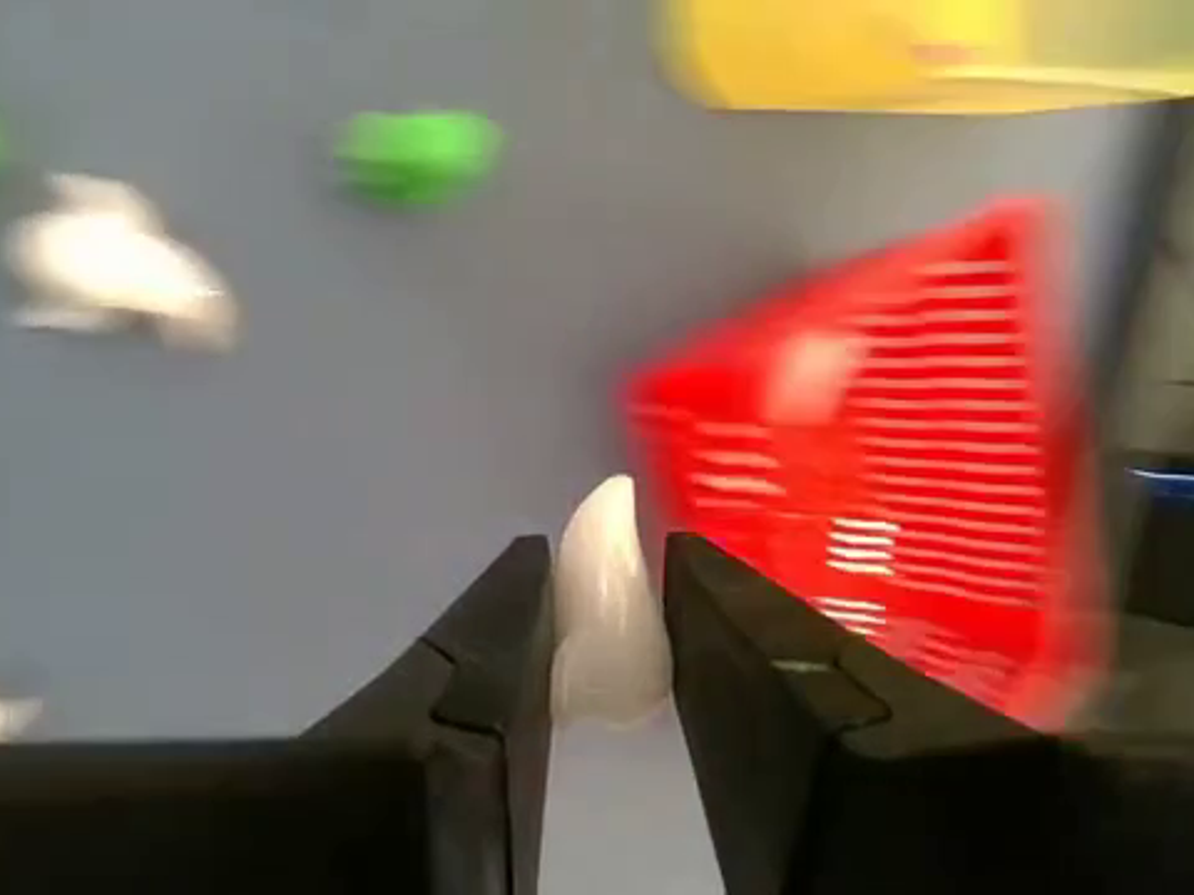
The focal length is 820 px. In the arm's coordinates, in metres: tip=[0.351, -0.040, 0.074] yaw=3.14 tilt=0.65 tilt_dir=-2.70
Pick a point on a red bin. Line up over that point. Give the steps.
Red bin: pixel (901, 473)
Spot straight below the gripper: (366, 506)
Offset right in the picture ≈ 0.180 m
Offset up in the picture ≈ -0.005 m (as if seen from straight overhead; perspective puts the point's pixel above the landing spot)
Picture right, in the arm's axes = (cos(yaw), sin(yaw)) = (cos(3.14), sin(3.14)) = (-1.000, 0.002)
Picture up, in the arm's axes = (-sin(yaw), cos(yaw)) = (-0.002, -1.000)
Move = offset right × picture right + offset up × picture up = 0.180 × (-1.000, 0.002) + (-0.005) × (-0.002, -1.000) = (-0.180, 0.005) m
New position = tip + move = (0.351, -0.040) + (-0.180, 0.005) = (0.171, -0.035) m
Distance to move = √((-0.180)² + 0.005²) = 0.180 m
Already lined up (within 0.02 m)? 0.180 ≥ 0.02, so no
